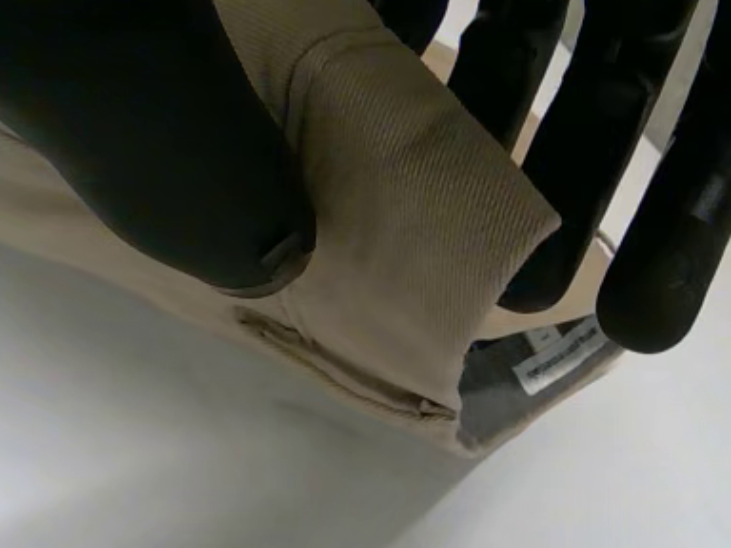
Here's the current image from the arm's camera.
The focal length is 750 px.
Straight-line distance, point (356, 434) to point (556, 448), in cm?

11.0

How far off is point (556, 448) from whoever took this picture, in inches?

13.8

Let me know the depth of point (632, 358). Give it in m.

0.432

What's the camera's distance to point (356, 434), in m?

0.298

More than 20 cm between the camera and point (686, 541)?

Yes.

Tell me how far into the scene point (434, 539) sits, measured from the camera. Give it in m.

0.283

